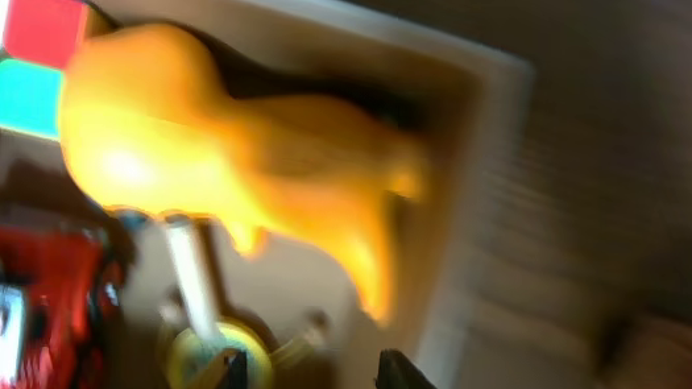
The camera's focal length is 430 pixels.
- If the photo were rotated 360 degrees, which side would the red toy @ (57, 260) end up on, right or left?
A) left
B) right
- A
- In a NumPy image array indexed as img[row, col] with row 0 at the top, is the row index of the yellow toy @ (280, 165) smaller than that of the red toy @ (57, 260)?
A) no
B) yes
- B
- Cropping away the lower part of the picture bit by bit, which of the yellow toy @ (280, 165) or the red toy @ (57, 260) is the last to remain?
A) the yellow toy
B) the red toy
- A
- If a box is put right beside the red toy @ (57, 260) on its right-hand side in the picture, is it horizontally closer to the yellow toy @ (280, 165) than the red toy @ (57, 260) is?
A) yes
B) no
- A
